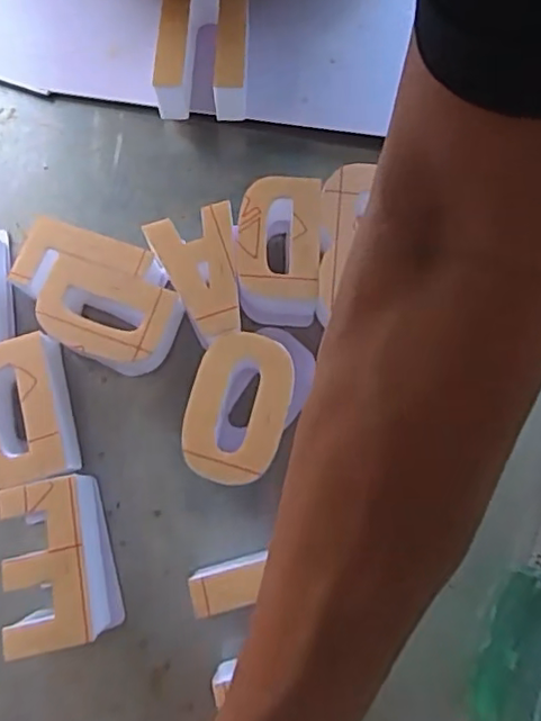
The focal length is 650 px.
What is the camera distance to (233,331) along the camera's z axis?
0.400 meters

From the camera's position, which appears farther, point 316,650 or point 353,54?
point 353,54

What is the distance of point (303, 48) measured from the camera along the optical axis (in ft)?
1.719

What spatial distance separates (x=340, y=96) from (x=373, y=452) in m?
0.391

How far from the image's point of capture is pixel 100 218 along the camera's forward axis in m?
0.456

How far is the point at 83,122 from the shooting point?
465 mm

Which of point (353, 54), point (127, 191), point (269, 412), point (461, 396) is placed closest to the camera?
point (461, 396)

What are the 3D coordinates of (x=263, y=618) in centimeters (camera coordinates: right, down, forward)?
(-0.4, 9.2, 27.6)

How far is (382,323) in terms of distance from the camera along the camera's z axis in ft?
0.735

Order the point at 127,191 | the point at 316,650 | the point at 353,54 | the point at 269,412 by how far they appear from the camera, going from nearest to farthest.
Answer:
the point at 316,650
the point at 269,412
the point at 127,191
the point at 353,54

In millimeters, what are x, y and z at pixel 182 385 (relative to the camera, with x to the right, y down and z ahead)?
(-60, 10, 444)

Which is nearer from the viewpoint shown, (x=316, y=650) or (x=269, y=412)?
(x=316, y=650)

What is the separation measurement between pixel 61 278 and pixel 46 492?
0.409 ft

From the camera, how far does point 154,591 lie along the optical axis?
41.9 cm

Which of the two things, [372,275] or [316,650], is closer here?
[372,275]

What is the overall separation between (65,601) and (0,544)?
0.260 ft

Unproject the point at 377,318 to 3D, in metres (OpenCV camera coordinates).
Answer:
(0.035, -0.017, 0.225)

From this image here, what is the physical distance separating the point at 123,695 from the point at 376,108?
44.0 cm

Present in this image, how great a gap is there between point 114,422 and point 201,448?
7.8 cm

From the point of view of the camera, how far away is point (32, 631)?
1.223 feet

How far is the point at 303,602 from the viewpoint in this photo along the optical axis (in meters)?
0.258

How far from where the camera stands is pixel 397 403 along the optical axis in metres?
0.223

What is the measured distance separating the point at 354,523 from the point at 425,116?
0.137 metres
